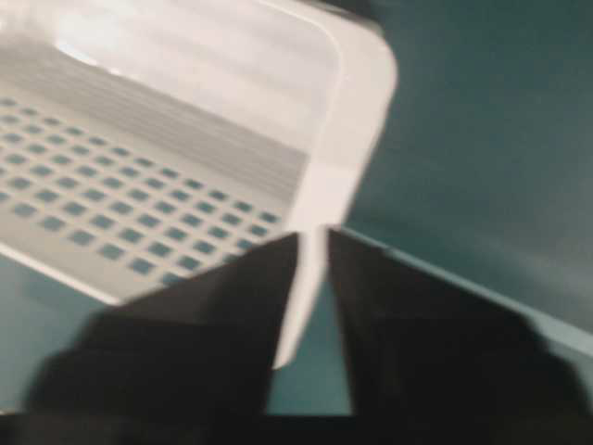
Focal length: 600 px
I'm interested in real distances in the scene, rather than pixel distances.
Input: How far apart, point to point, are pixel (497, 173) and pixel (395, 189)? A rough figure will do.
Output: 5 centimetres
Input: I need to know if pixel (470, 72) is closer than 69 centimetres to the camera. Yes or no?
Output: yes
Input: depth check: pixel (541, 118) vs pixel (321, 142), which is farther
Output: pixel (541, 118)
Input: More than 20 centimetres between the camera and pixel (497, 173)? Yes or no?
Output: yes
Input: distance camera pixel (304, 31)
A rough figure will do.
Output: 30 centimetres
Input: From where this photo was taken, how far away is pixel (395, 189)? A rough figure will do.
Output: 32 centimetres
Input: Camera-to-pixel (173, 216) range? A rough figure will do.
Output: 30 centimetres
